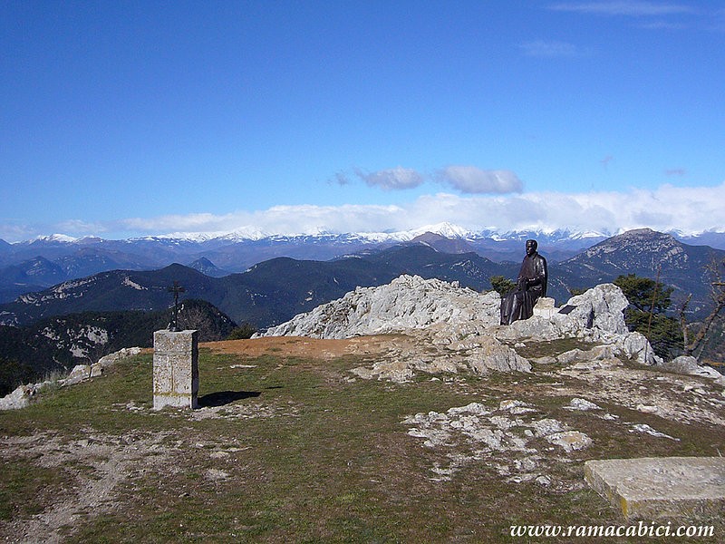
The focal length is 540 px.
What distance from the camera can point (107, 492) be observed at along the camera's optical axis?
11094 millimetres

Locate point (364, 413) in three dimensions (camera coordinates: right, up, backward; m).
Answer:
(0.08, -4.73, -17.97)

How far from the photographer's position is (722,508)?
9219 mm

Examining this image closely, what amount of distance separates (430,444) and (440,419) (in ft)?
7.69

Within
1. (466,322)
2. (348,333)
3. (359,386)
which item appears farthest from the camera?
(348,333)

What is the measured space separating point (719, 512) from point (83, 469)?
12.9 meters

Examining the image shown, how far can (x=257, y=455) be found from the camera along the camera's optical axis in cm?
1370

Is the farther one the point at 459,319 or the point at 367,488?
the point at 459,319

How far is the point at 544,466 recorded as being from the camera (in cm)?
1240

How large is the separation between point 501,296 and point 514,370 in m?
30.4

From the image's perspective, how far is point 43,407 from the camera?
19.0m

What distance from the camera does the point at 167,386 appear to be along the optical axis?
18.5 metres

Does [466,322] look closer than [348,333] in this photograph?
Yes

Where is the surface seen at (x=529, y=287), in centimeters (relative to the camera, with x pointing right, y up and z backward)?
(1088, -103, -3509)

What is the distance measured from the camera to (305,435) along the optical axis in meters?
15.6

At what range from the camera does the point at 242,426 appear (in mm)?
16547

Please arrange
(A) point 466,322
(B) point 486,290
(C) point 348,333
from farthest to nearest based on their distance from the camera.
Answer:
1. (B) point 486,290
2. (C) point 348,333
3. (A) point 466,322

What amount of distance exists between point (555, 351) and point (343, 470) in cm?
1844

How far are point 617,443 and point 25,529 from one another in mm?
13093

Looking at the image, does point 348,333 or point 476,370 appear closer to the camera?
point 476,370

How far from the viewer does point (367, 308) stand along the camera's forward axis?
2124 inches

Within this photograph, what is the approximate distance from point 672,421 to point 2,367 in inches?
2243

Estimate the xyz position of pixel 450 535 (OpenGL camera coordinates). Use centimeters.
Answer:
(149, -445, -912)
